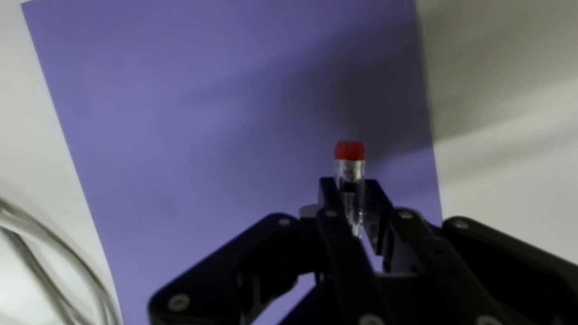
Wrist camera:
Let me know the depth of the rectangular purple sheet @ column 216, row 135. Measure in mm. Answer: Approximately 241 mm
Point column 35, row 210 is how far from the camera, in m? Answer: Approximately 0.261 m
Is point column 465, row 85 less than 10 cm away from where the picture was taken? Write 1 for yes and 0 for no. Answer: 0
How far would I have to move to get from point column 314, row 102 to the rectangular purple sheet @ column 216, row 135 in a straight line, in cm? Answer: Approximately 7.5 cm
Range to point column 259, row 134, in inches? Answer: Approximately 9.4 in
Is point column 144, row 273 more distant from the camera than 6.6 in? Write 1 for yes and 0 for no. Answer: 1
